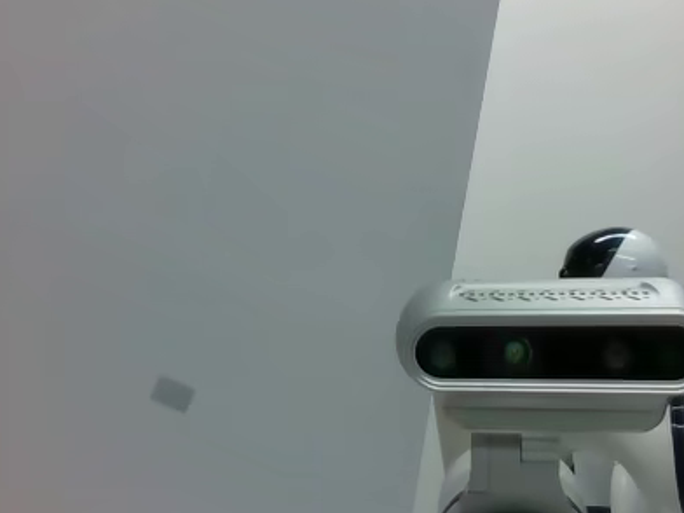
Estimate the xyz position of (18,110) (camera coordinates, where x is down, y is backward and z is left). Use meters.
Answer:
(-0.108, -0.782, 0.240)

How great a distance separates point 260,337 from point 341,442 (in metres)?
0.101

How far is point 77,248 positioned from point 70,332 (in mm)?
63

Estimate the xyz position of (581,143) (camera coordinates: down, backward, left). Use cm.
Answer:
(-24.3, -235.7, -51.7)

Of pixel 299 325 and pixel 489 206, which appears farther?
pixel 489 206

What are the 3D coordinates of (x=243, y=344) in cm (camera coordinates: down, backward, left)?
(6.7, -80.2, 7.5)

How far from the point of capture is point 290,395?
806mm

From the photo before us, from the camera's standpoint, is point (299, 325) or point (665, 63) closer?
point (299, 325)

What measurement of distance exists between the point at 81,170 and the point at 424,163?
0.265 m

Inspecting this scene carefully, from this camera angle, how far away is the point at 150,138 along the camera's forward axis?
79.9cm

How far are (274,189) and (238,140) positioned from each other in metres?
0.047

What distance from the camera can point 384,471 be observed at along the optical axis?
0.815 meters

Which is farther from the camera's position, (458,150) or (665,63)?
(665,63)

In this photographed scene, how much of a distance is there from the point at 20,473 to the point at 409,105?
407 mm

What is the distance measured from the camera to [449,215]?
2.766 feet

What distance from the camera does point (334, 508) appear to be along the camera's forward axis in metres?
0.805

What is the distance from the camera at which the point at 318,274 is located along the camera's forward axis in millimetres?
817

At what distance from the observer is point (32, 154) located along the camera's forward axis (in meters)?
0.782

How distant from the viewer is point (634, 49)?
7.845ft

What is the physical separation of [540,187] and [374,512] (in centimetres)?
161.4

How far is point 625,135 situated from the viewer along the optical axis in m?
2.376
